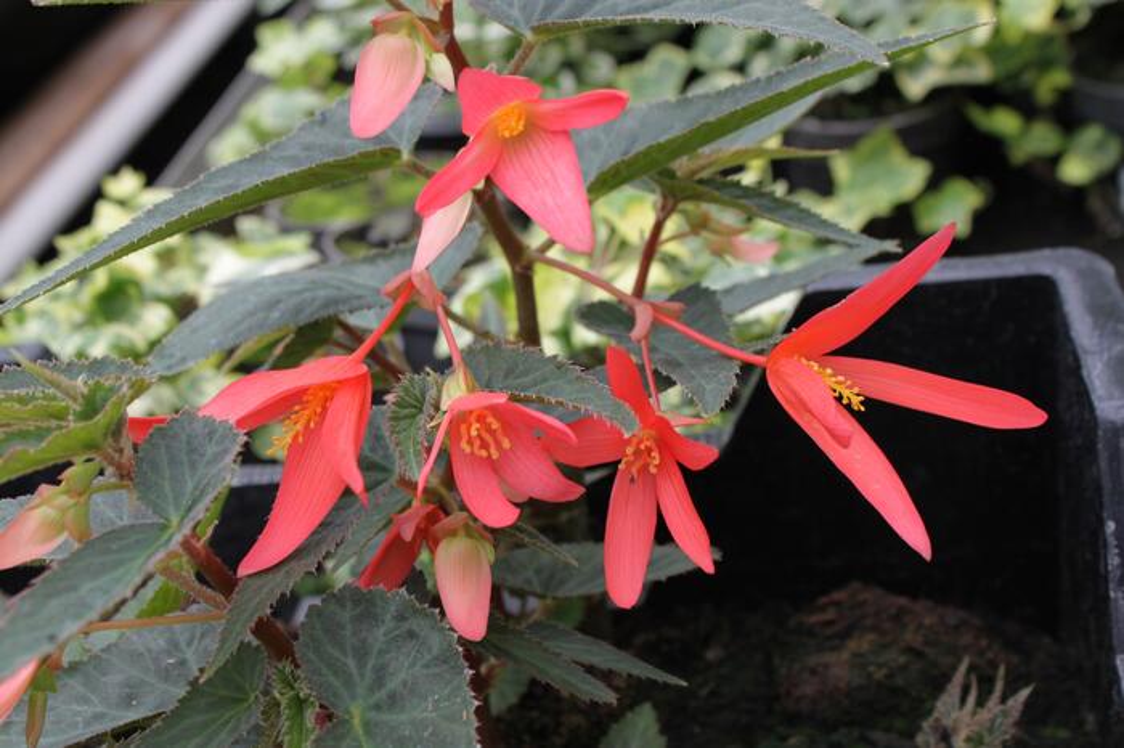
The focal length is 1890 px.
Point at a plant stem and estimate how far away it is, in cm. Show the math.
Location: (655, 312)
Edges: (530, 252), (763, 365)
Apparent size = √((763 - 530)² + (365 - 252)²) = 259 px
Real size ≈ 6.2 cm
Distance from the camera = focal length · real size / apparent size = 1890 · 6.2 / 259 = 45.2 cm
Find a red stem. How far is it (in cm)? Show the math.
Location: (384, 325)
Edges: (355, 360), (413, 288)
Apparent size = √((413 - 355)² + (360 - 288)²) = 92 px
Real size ≈ 2.1 cm
Distance from the camera = focal length · real size / apparent size = 1890 · 2.1 / 92 = 43.1 cm
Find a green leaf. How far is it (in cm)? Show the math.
Location: (712, 116)
Edges: (583, 164), (965, 29)
Apparent size = √((965 - 583)² + (164 - 29)²) = 405 px
Real size ≈ 10.3 cm
Distance from the camera = focal length · real size / apparent size = 1890 · 10.3 / 405 = 48.1 cm
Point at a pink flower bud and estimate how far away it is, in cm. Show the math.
Location: (464, 583)
Edges: (460, 535), (472, 641)
Apparent size = √((472 - 460)² + (641 - 535)²) = 107 px
Real size ≈ 2.4 cm
Distance from the camera = focal length · real size / apparent size = 1890 · 2.4 / 107 = 42.4 cm
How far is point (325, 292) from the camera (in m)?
0.512
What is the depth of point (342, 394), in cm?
40.6
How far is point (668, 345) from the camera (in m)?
0.471
